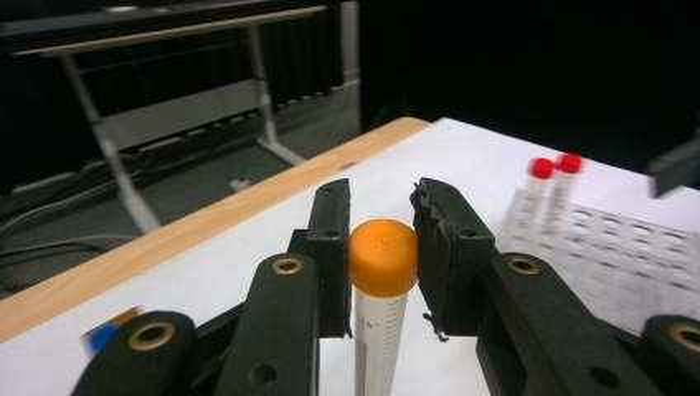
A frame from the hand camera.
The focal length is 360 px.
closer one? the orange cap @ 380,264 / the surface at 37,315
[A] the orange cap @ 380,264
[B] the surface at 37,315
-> A
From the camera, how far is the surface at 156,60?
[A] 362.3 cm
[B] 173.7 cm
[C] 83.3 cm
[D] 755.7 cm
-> B
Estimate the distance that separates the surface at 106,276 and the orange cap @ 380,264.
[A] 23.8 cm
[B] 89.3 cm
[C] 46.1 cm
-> C
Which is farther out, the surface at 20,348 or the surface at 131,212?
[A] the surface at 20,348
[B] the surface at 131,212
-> B
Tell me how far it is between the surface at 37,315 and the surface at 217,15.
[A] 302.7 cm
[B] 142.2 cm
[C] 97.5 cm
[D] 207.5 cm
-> C
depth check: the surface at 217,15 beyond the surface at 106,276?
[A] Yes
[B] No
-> A
